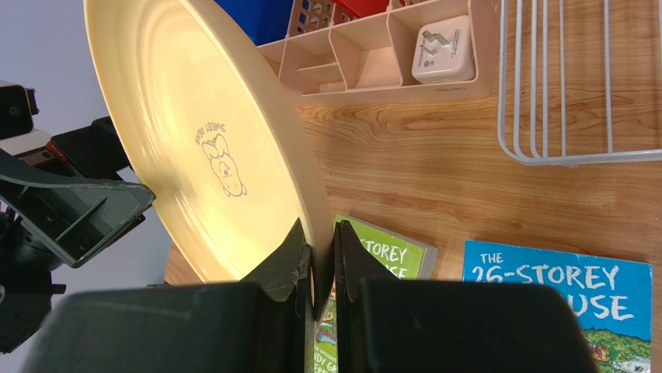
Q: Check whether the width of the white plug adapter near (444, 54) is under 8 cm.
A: Yes
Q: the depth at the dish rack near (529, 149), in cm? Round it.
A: 31 cm
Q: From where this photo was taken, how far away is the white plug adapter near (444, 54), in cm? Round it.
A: 32 cm
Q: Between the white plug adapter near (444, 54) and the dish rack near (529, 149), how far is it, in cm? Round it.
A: 12 cm
